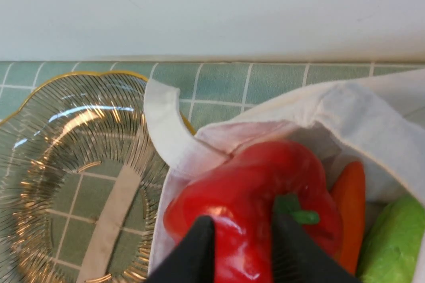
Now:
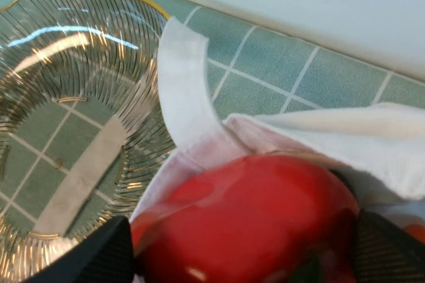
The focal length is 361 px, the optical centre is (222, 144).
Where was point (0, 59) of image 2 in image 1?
[22, 154]
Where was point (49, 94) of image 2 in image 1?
[69, 168]
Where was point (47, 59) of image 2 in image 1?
[59, 142]
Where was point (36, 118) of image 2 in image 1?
[64, 190]
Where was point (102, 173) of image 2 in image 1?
[125, 212]
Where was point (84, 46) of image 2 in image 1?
[86, 122]
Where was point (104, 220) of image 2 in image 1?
[137, 247]
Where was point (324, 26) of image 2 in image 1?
[248, 48]
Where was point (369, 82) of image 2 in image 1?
[295, 76]
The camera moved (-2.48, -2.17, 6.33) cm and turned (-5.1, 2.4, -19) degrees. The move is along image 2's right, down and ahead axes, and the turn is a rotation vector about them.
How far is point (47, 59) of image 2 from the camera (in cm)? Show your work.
Same point in image 1: (59, 142)
Lens distortion: small
With the camera's turn undone = (59, 142) rotated by (5.1, -2.4, 19) degrees = (54, 53)
Parallax in x = 54 - 47 = 7 px, too small to triangulate
Estimated depth ≈ 29.6 cm
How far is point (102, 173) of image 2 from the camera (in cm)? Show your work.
Same point in image 1: (125, 212)
Lens distortion: small
With the camera's turn undone = (125, 212) rotated by (5.1, -2.4, 19) degrees = (98, 143)
Parallax in y = 143 - 173 = -30 px
Pixels from centre = 143 - 144 = -1 px
Depth = (focal length * move down - pixels from centre * move ahead) / parallax = (361 * (-2.17) - (-1) * 6.33) / (-30) = (-783.37 - (-6.33)) / (-30) = -777.04 / (-30) = 25.9 cm
